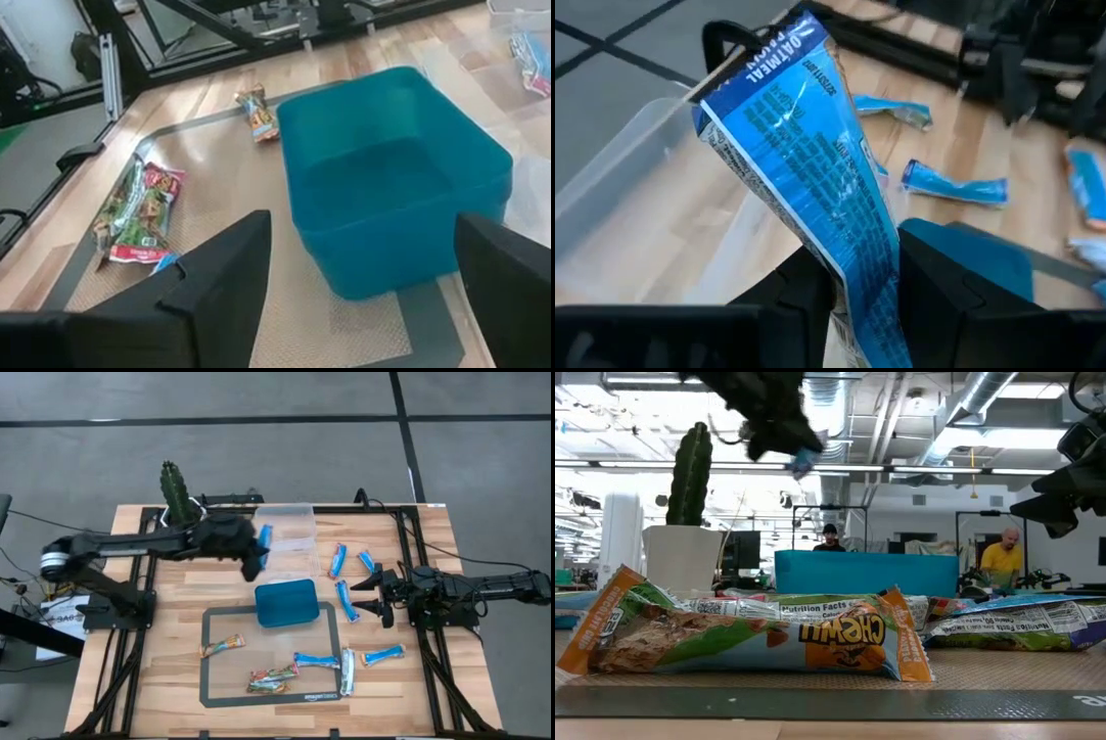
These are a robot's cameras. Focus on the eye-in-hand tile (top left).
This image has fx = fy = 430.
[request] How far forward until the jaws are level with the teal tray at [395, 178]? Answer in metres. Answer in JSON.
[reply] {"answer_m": 0.23}
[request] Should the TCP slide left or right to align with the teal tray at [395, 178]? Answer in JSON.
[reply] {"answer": "right"}
